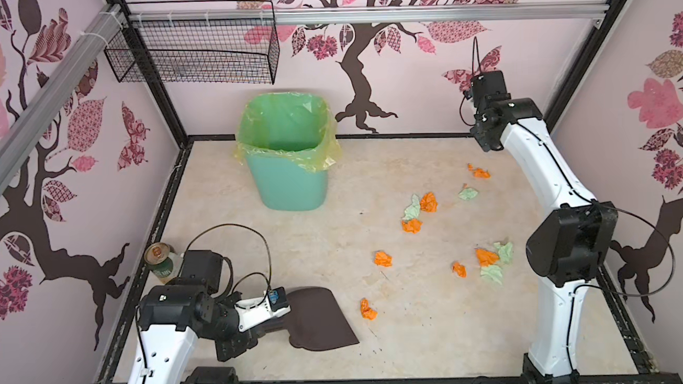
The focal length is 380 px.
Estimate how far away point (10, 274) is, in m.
0.637
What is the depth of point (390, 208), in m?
1.056
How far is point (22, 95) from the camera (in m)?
0.657
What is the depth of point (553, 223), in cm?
54.1
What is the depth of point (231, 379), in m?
0.675
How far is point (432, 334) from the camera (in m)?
0.850
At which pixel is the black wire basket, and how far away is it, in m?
(246, 51), 0.819 m
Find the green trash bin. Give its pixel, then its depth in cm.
(287, 139), 102.9 cm
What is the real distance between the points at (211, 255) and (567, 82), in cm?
105.8
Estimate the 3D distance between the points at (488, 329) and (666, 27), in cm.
74.2
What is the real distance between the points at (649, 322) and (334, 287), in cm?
72.2
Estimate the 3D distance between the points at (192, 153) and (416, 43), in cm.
76.1
